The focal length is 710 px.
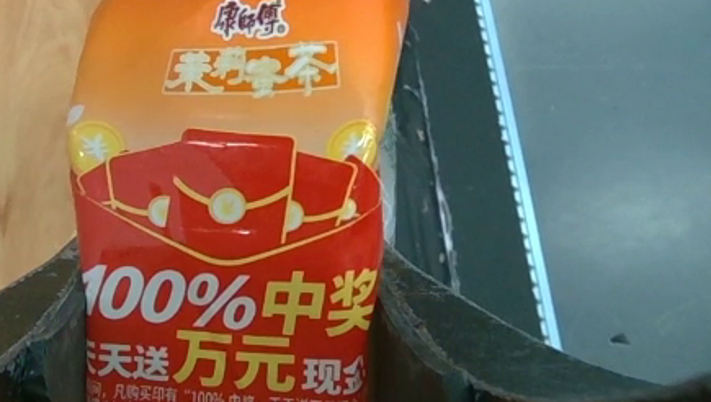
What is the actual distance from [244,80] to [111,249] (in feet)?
0.094

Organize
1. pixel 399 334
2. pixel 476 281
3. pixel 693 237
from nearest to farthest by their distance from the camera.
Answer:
pixel 399 334 → pixel 476 281 → pixel 693 237

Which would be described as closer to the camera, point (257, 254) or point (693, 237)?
point (257, 254)

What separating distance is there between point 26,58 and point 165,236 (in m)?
0.376

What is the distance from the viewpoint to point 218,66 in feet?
0.307

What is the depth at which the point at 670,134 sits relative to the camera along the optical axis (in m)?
0.551

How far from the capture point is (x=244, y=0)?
96 millimetres

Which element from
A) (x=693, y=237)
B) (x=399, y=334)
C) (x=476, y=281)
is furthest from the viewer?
(x=693, y=237)

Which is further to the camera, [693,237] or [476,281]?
[693,237]

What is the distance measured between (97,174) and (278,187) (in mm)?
25

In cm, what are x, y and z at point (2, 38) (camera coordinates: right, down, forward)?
(-22.0, -10.1, 40.6)

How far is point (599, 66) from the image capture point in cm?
54.9

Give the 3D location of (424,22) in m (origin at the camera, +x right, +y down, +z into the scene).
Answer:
(0.047, -0.127, 0.507)

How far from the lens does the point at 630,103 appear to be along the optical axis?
547 mm

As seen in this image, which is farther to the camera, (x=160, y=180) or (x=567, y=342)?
(x=567, y=342)

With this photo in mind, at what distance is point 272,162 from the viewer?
0.091 metres

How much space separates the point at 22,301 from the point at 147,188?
2.1cm

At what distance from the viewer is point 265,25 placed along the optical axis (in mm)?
95

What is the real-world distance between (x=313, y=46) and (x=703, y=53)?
57.1 cm

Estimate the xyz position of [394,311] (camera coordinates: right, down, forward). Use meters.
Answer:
(0.004, 0.014, 0.094)

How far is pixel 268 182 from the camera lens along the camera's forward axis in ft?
0.297

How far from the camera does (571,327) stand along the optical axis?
0.477 m

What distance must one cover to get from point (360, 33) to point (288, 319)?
0.039 meters
